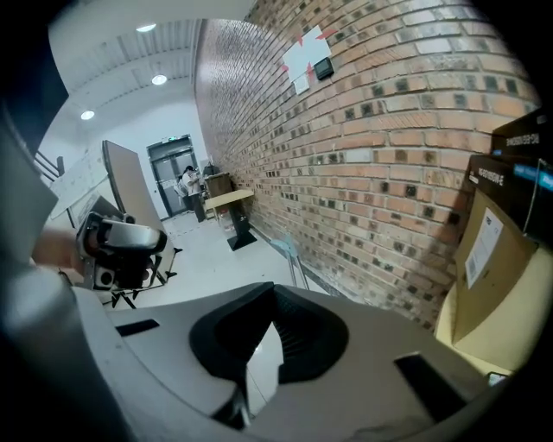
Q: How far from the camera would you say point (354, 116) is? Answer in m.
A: 0.382
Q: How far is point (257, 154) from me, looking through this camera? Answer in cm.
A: 117.8
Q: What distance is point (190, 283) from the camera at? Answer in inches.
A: 50.5
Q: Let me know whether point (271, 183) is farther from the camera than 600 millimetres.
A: yep
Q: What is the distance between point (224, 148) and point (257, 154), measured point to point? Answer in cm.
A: 143.0
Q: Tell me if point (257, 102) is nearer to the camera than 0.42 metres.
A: nope
